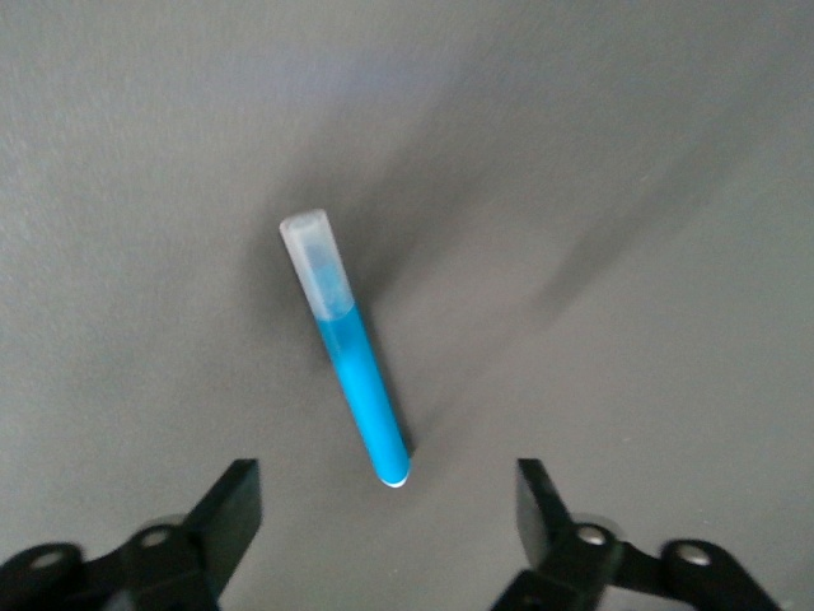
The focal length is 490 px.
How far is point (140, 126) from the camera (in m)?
0.14
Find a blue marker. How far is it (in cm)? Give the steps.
Location: (347, 354)
Endpoints: (330, 356), (371, 342)
Span in the image = √((371 − 330)² + (356 − 342)²) = 43 px
Real span ≈ 1.7 cm
Depth = focal length × real span / span in the image = 490 × 1.7 / 43 = 19.4 cm
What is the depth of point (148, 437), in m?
0.19
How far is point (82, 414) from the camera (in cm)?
17.9
